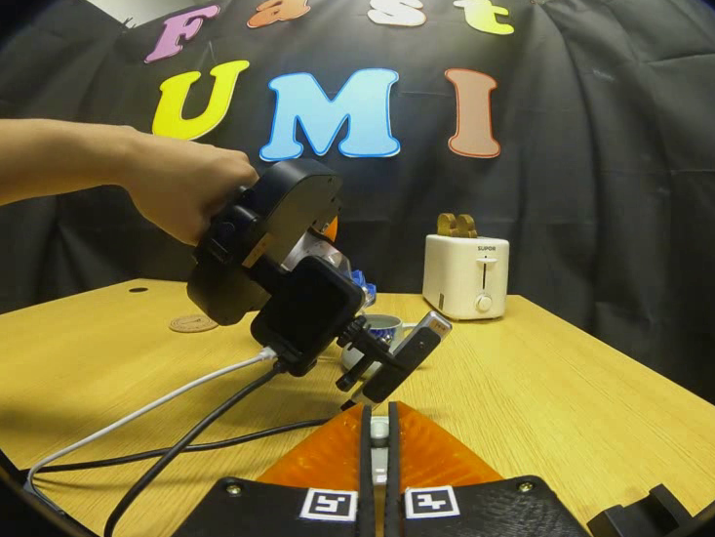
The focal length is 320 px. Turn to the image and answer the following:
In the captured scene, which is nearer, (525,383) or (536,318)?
(525,383)

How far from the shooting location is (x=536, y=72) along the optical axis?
66.6 cm

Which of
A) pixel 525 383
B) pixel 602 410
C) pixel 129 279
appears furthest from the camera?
pixel 129 279

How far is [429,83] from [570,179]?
1.569ft

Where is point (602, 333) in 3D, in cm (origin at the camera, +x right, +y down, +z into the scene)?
(59.1, 18.0, 57.1)

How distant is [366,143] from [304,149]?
0.153 meters

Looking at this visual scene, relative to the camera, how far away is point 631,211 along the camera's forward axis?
0.521 m

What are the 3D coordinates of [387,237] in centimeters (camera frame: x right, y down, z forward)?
(7.4, -8.5, 75.6)

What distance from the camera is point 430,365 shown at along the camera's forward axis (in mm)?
366

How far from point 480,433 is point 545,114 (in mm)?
939

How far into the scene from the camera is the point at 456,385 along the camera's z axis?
1.019 ft

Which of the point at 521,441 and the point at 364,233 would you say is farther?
the point at 364,233

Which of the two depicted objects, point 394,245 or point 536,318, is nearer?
point 536,318

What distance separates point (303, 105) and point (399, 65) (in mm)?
295

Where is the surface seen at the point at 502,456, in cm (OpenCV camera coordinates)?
(10.9, 16.4, 17.9)

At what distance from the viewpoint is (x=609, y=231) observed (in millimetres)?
579

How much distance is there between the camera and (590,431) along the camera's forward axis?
182mm

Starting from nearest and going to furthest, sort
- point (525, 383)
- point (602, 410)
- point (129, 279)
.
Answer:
point (602, 410), point (525, 383), point (129, 279)

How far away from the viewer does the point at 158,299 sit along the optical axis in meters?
0.630

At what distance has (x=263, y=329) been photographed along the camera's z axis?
181 mm

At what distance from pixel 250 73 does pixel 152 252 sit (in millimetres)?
649

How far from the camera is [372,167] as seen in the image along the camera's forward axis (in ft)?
2.383

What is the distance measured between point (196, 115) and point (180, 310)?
1.960 feet
